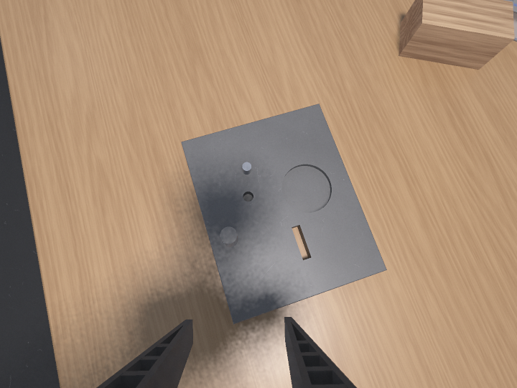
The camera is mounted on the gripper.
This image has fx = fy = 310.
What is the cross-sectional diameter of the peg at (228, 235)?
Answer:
1.0 cm
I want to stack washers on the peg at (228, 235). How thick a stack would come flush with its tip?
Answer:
2.4 cm
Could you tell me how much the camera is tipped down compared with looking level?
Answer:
76 deg
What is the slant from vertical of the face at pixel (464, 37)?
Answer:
0 deg
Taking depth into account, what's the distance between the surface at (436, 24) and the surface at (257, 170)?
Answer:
16.1 cm
